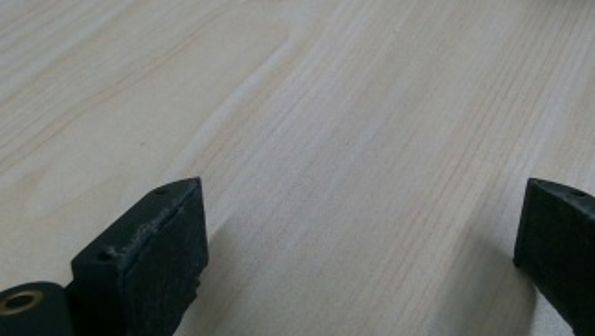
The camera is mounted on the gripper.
> From the surface at 540,223, how far is the surface at 285,123?
(1) 315 millimeters
(2) 153 millimeters
(3) 75 millimeters
3
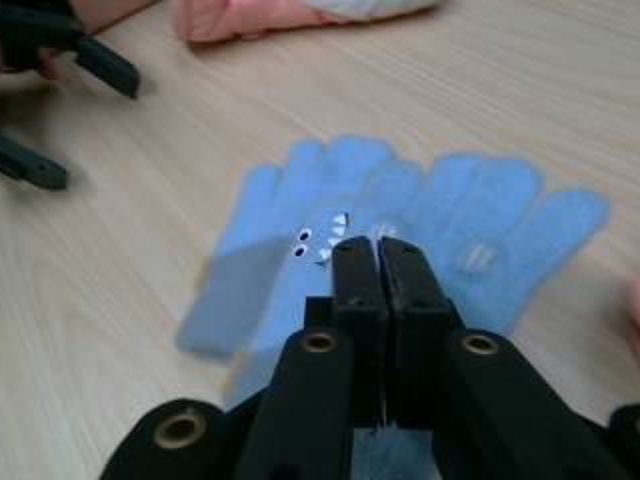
> From the surface at 479,29, how far is the surface at 297,137?
(1) 69 millimeters
(2) 16 millimeters
(3) 33 millimeters
(4) 143 millimeters
4
